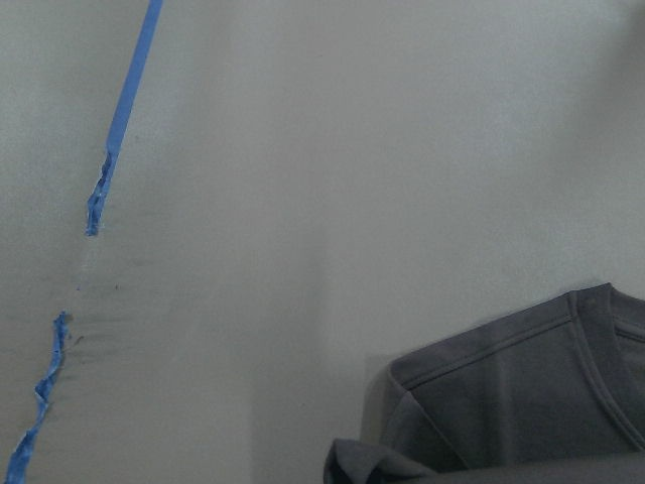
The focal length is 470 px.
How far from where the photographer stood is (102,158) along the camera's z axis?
0.288m

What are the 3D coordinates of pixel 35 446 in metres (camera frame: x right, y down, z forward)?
(-0.143, 0.100, 0.232)

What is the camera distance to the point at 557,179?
281 mm

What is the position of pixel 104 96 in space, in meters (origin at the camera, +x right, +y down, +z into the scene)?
(-0.142, -0.096, 0.304)

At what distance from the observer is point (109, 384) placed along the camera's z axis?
0.242 m

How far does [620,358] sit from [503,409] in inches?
2.69

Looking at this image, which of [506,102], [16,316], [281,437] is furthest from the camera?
[506,102]

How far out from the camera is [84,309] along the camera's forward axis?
255 mm

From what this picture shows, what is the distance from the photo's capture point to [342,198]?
27.8 centimetres

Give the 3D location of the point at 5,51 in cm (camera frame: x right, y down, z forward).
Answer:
(-21.7, -13.2, 31.8)

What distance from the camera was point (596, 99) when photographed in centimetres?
30.1

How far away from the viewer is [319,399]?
9.42 inches

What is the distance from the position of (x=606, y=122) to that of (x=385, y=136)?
14.0cm

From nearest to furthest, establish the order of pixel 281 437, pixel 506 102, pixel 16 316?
pixel 281 437, pixel 16 316, pixel 506 102

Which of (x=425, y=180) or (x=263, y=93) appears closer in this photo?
(x=425, y=180)

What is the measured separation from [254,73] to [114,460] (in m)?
0.240

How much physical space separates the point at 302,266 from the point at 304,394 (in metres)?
0.069

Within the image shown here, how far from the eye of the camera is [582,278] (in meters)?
0.260

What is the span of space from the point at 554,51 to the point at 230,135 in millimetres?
223

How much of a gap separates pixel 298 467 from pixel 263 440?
0.071 feet

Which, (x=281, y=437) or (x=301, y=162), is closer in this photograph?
(x=281, y=437)

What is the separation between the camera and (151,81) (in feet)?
1.008

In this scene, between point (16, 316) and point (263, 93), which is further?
point (263, 93)
